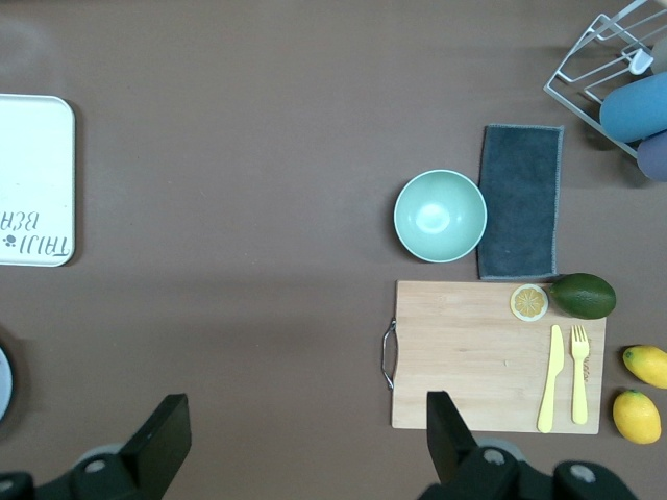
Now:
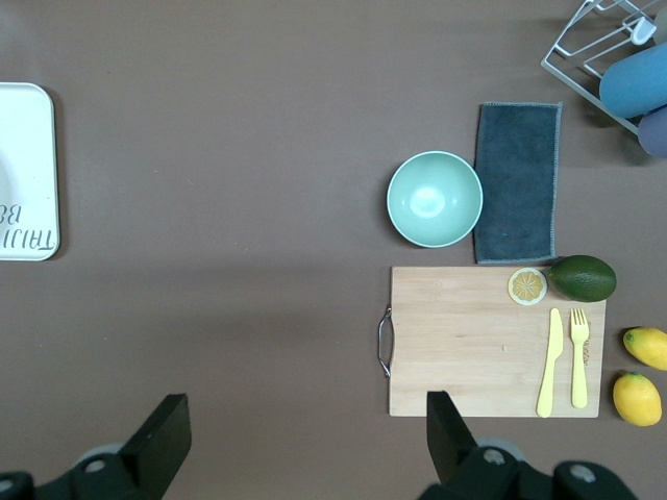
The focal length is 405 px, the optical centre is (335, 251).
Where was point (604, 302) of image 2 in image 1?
[604, 320]
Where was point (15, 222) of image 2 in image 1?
[32, 228]
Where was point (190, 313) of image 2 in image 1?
[198, 321]
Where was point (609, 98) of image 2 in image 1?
[608, 123]
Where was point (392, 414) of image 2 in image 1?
[394, 426]
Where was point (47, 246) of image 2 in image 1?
[62, 252]
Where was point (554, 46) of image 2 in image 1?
[557, 72]
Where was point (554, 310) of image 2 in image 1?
[555, 327]
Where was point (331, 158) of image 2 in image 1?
[341, 174]
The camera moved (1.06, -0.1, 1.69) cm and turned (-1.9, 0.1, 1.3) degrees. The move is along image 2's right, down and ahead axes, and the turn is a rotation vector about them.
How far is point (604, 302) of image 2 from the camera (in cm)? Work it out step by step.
In image 1: (604, 320)
Lens distortion: small
With the camera's turn undone = (604, 320) rotated by (1.9, -0.1, -1.3) degrees = (603, 300)
Parallax in y = 300 - 302 = -2 px, too small to triangulate
Depth ≈ 61.5 cm
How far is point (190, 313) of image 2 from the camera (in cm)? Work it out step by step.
In image 1: (198, 321)
Lens distortion: small
With the camera's turn undone = (198, 321) rotated by (1.9, -0.1, -1.3) degrees = (199, 310)
Parallax in x = 199 - 190 = 9 px, too small to triangulate
Depth ≈ 63.0 cm
